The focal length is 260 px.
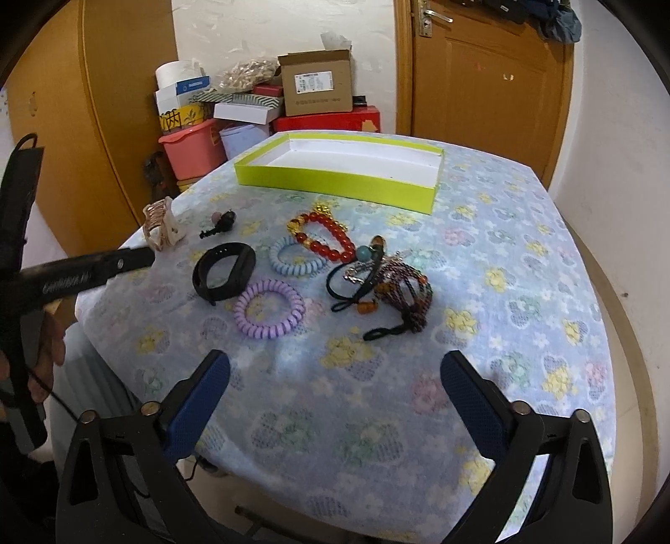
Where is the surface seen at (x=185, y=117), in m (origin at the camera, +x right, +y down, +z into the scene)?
(-0.540, -0.596, 0.683)

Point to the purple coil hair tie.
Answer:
[268,310]

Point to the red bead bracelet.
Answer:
(325, 234)

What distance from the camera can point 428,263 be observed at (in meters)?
0.211

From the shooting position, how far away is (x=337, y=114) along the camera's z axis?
30.94 inches

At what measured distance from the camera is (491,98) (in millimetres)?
736

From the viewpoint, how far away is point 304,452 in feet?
0.387

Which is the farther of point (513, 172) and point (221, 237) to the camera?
point (513, 172)

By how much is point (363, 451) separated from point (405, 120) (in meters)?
1.138

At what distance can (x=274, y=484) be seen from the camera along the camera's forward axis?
0.104m

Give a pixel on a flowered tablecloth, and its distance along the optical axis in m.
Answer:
(524, 260), 0.207 m

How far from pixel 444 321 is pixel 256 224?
212mm

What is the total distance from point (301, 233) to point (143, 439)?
0.199 meters

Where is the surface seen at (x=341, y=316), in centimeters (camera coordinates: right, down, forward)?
(0.5, 2.6, 18.1)

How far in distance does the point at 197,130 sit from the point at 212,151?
0.117 metres

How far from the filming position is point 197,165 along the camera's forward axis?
0.814 metres

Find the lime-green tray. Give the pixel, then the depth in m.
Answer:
(335, 180), 0.277 m

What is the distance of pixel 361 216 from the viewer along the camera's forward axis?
10.43 inches

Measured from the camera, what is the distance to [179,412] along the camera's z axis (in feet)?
0.201

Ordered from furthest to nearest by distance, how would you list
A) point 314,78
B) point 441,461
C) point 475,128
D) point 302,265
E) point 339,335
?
point 475,128, point 314,78, point 302,265, point 339,335, point 441,461
